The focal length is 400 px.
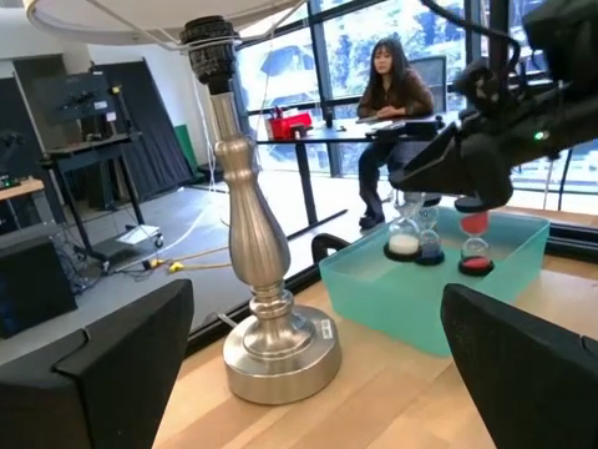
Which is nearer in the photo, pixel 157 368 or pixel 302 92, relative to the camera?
pixel 157 368

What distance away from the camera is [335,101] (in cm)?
382.1

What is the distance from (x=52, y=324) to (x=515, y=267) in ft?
9.023

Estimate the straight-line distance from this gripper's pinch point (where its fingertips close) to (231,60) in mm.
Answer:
286

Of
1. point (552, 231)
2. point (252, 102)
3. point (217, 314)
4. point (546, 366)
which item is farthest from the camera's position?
point (252, 102)

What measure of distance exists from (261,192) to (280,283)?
9.5cm

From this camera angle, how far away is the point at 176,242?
3529mm

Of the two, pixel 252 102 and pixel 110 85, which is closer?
pixel 110 85

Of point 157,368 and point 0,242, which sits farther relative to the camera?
point 0,242

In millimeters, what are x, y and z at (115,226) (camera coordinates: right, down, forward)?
(-1762, 18, 3764)

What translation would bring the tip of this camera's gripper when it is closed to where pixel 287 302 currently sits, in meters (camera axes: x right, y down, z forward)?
(-0.017, 0.060, 0.304)

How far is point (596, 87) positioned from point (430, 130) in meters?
1.726

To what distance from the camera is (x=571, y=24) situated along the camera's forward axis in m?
0.331

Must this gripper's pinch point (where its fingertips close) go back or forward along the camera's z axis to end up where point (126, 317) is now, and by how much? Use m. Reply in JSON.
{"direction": "back", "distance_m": 0.031}

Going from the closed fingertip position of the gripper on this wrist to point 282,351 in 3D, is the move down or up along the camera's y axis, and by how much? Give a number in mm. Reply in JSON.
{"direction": "down", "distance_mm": 107}

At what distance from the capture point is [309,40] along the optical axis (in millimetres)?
3939

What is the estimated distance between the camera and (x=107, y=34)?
327 millimetres

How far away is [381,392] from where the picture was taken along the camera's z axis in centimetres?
38.6

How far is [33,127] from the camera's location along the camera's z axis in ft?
12.670

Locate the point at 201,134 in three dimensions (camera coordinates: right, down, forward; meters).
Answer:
(-1.332, -1.224, 5.418)

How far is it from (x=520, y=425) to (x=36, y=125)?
15.184 ft

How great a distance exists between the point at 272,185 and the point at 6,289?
2.726 meters

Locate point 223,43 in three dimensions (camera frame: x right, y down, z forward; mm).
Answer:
(-62, -149, 329)

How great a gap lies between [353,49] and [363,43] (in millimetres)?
113

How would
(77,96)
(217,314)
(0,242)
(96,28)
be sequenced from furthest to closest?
(77,96)
(0,242)
(217,314)
(96,28)

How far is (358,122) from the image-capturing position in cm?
266.3

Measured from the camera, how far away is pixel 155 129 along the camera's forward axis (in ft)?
15.783
